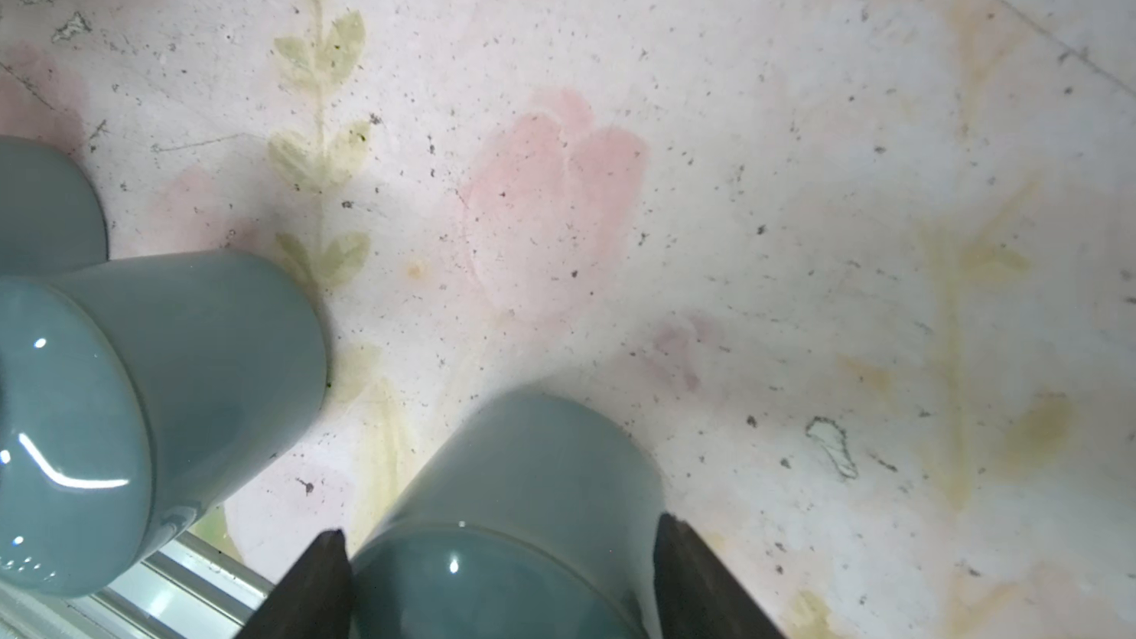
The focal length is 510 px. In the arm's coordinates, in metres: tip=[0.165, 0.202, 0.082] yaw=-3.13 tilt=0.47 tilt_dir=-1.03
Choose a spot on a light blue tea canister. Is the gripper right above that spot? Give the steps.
Light blue tea canister: pixel (105, 392)
Where the gripper would land: (558, 416)
Gap right in the picture ≈ -0.086 m
Gap up in the picture ≈ 0.023 m
Picture right, in the arm's axes = (cos(yaw), sin(yaw)) = (cos(-3.13), sin(-3.13)) = (-1.000, -0.012)
Picture up, in the arm's axes = (-sin(yaw), cos(yaw)) = (0.012, -1.000)
Move = gap right · picture right + gap up · picture up = -0.086 · (-1.000, -0.012) + 0.023 · (0.012, -1.000) = (0.086, -0.022) m
Goal = tip + move = (0.165, 0.202) + (0.086, -0.022) = (0.251, 0.180) m
Distance to move = √(0.086² + (-0.022)²) = 0.089 m
Lined up (within 0.02 m)? 0.089 ≥ 0.02, so no
